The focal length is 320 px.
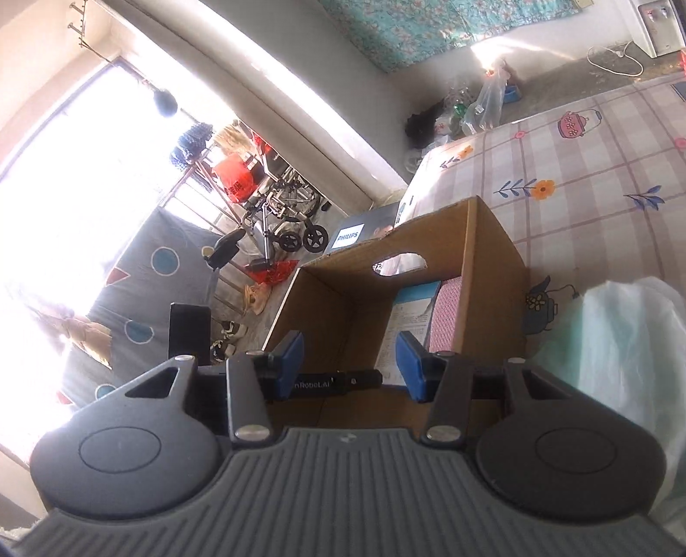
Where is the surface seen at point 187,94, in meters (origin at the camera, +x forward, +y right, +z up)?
(2.163, -1.305, 1.504)

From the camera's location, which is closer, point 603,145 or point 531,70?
point 603,145

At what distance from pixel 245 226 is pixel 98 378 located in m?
1.599

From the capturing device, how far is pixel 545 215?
1.122ft

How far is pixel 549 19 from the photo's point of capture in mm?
935

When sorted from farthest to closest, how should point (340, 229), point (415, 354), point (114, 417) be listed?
point (340, 229)
point (415, 354)
point (114, 417)

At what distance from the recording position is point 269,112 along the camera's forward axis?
4.956 ft

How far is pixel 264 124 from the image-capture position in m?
1.510

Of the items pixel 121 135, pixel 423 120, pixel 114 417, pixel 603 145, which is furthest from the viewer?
pixel 121 135

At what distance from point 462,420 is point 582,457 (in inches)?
1.10

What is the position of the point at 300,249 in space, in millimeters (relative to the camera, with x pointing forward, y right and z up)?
(2241, -297, 202)

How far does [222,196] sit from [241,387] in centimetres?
259.6

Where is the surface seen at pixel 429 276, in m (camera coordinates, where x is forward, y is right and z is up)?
(0.390, 0.106, 0.003)

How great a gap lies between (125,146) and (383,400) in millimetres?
2853

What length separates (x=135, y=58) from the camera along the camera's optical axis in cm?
204.5

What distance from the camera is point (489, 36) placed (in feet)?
3.929

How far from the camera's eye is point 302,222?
2056 millimetres

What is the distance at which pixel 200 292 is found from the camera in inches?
91.32

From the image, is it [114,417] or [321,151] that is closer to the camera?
[114,417]

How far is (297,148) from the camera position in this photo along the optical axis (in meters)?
1.616

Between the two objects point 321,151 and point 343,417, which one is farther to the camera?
point 321,151

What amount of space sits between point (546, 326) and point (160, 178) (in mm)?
2788

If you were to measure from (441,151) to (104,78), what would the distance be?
316.8cm
